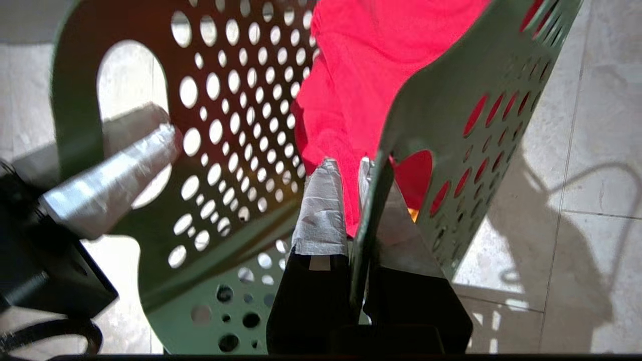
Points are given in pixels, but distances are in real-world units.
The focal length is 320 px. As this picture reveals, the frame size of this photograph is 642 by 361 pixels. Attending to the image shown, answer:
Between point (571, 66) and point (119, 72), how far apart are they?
46.75 inches

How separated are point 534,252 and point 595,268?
10.0 cm

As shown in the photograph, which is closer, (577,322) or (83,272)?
(83,272)

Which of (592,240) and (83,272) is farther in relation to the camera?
(592,240)

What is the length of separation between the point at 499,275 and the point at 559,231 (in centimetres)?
14.1

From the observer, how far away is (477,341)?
67.1 cm

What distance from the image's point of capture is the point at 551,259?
0.620m

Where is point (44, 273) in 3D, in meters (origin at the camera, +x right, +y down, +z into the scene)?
(-0.125, 0.042, 0.145)

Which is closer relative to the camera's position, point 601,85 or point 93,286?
point 93,286

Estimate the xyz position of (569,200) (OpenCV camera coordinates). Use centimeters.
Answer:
(47.4, 3.7, 60.8)

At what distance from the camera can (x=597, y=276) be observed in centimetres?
59.3

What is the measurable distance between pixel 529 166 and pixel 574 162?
0.074m

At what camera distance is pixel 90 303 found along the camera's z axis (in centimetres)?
16.7

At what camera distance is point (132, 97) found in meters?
0.998

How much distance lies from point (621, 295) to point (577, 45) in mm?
467

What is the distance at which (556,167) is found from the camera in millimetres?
613

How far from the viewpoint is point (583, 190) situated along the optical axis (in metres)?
0.598

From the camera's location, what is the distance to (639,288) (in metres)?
0.573

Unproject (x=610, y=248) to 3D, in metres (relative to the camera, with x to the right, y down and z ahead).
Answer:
(0.533, 0.125, 0.585)

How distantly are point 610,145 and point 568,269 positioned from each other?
24.2cm

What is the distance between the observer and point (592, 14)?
0.572 metres
